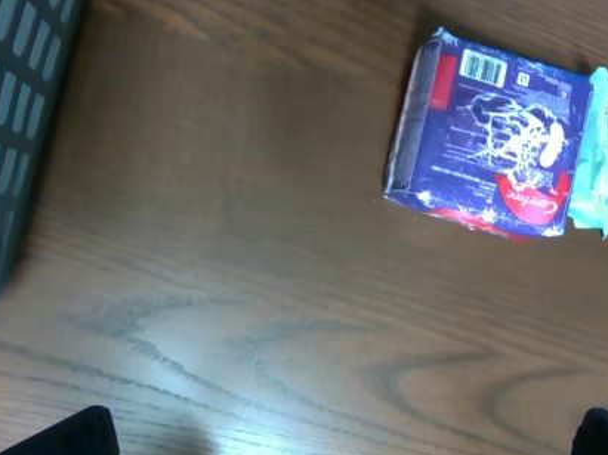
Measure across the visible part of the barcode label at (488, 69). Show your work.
Real size ≈ 3.1 cm
Edge pixels: (462, 61), (504, 75)
Apparent size = sqrt((504 - 462)^2 + (75 - 61)^2) = 44 px
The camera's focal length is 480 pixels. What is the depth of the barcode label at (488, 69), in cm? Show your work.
Depth = focal length * real size / apparent size = 480 * 3.1 / 44 = 33.8 cm
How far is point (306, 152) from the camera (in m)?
0.368
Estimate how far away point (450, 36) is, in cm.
32.8
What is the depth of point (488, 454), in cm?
41.3
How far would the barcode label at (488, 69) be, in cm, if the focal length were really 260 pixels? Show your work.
Depth = focal length * real size / apparent size = 260 * 3.1 / 44 = 18.3 cm
